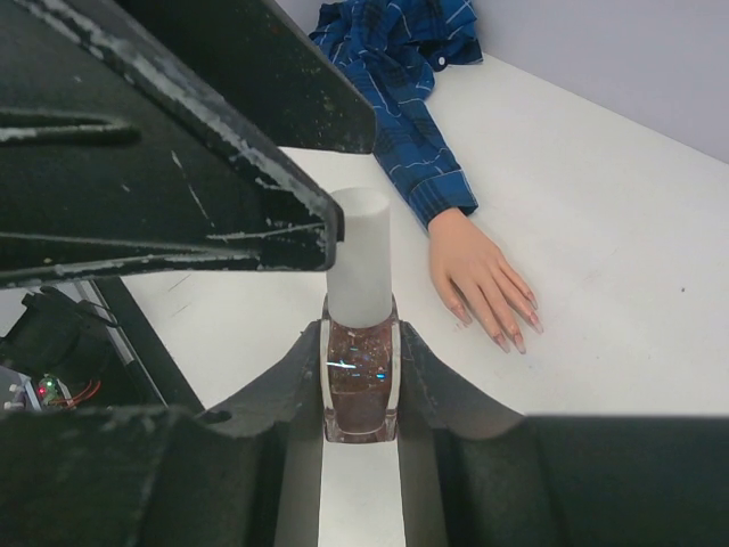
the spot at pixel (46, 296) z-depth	0.462 metres.
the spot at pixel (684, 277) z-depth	0.504 metres.
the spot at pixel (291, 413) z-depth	0.078 metres.
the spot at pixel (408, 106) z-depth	0.682 metres.
